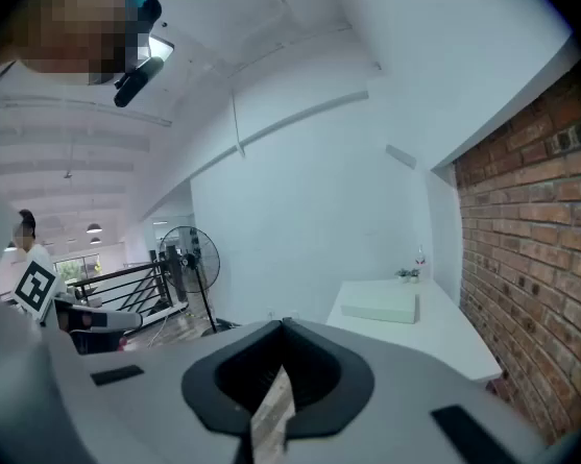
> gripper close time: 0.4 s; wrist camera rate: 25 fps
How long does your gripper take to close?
0.4 s
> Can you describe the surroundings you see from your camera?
You are in a bright indoor space with high white walls, a white ceiling and a brick wall on the right. A white table with a flat pale box and a bottle stands near the brick wall, and a large black fan stands to the left by a dark railing. A person with dark hair is partly visible at the far left, and black gripper parts fill the bottom centre.
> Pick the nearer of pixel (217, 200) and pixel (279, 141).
Pixel (279, 141), I think.
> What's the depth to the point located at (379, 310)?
That's 1.9ft.
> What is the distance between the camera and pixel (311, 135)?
Maybe 3.8ft.
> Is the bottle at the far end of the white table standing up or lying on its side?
The bottle is standing upright.
